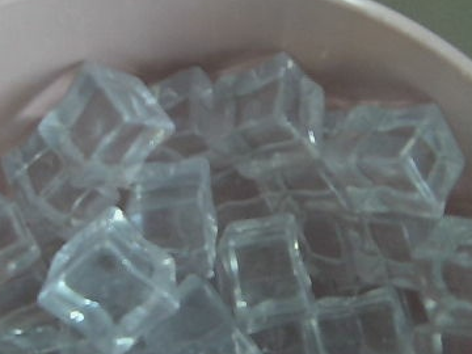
What's the actual width across the ice at 108,286 (cm)? Answer: About 3.0 cm.
please estimate depth for the ice at 108,286
Use cm. Answer: About 15.2 cm.
